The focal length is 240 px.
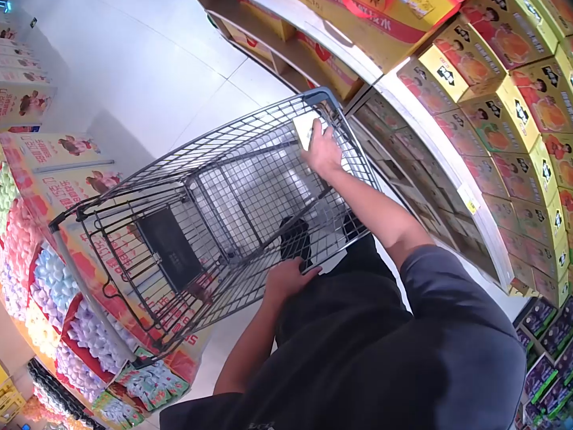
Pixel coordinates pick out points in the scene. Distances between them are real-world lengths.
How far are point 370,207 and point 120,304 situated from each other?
886mm

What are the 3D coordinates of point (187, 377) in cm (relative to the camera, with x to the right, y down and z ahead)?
(-35.9, 61.0, 70.6)

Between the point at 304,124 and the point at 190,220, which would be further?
the point at 190,220

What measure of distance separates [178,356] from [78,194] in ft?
3.01

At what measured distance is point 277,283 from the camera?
0.52 meters

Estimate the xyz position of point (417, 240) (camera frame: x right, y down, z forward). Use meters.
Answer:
(0.202, 0.037, 0.335)

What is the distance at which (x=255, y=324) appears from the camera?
17.28 inches

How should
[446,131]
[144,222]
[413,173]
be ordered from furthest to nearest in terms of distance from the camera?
[413,173], [144,222], [446,131]

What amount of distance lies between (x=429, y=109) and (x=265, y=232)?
70.4 cm

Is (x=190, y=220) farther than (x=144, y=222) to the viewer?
Yes

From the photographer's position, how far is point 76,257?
0.67 metres

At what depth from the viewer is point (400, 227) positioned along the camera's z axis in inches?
14.09

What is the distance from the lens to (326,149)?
55.4cm

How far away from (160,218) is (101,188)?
71.7 centimetres

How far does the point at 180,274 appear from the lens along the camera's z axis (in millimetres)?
720

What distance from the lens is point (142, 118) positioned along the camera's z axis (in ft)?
4.15

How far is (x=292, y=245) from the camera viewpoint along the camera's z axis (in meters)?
0.81

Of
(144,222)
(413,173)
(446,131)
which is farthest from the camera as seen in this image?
(413,173)

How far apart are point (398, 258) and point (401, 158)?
594 mm

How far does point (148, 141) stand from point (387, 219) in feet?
4.73

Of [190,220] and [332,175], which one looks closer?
[332,175]

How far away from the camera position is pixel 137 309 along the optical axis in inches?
30.06

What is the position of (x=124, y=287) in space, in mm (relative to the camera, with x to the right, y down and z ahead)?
(-658, 297, 805)
